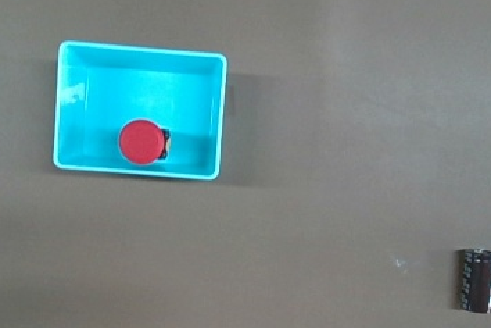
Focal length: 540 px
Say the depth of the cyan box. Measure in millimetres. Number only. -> 463
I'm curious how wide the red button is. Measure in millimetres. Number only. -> 42
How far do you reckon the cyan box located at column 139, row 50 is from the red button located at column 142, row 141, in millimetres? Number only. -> 79
